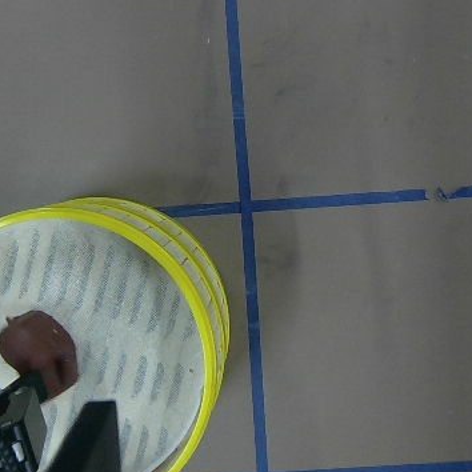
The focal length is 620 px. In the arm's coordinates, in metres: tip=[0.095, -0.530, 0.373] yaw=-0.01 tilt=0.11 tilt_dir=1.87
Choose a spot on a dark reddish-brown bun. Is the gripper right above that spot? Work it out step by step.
Dark reddish-brown bun: at (42, 348)
Going straight down, the gripper lands at: (287, 254)
Gap right in the image ≈ -0.168 m
Gap up in the image ≈ -0.050 m
Image right, in the arm's axes = (cos(yaw), sin(yaw)) = (cos(-0.01), sin(-0.01)) = (1.000, -0.010)
Image up, in the arm's axes = (-sin(yaw), cos(yaw)) = (0.010, 1.000)
Move = gap right × image right + gap up × image up = -0.168 × (1.000, -0.010) + (-0.050) × (0.010, 1.000) = (-0.169, -0.048) m
New position = tip + move = (0.095, -0.530) + (-0.169, -0.048) = (-0.074, -0.578) m
Distance to move = √((-0.169)² + (-0.048)²) = 0.176 m
Lined up (within 0.02 m)? 0.176 ≥ 0.02, so no
